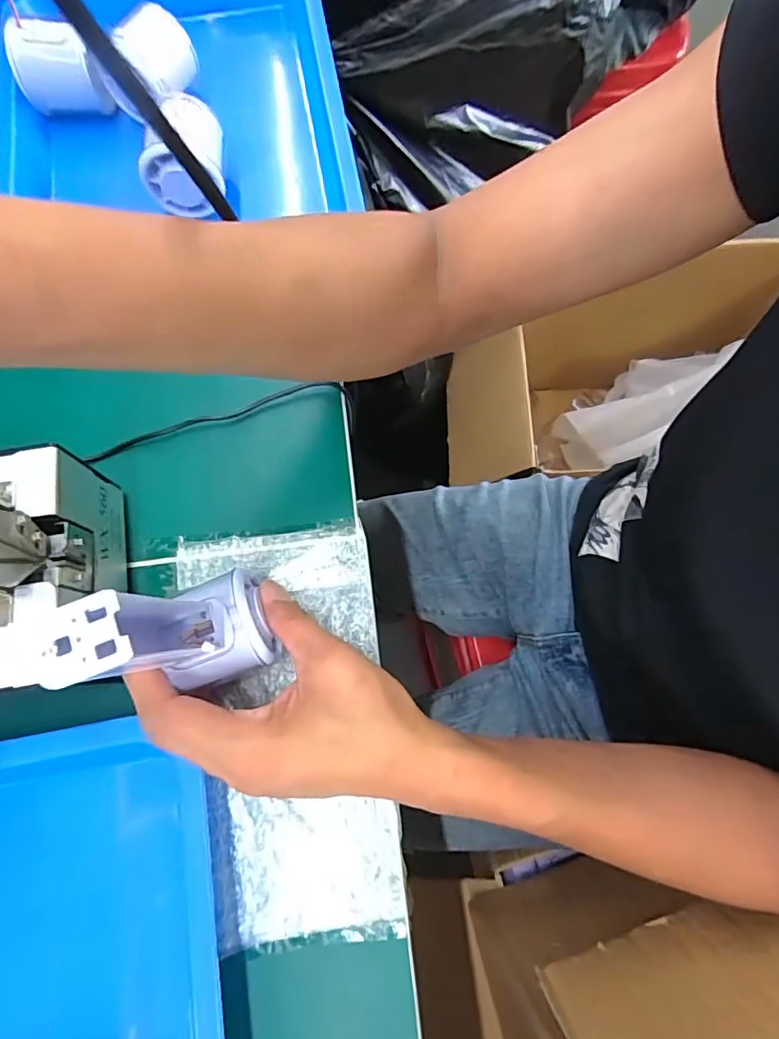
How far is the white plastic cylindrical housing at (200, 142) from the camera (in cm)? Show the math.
Edges: (180, 91), (180, 217)
Actual span ≈ 9.1 cm
Span in the image = 217 - 91 = 126 px
Focal length ≈ 520 px
Distance = focal length · actual span / span in the image = 520 · 9.1 / 126 = 37.6 cm
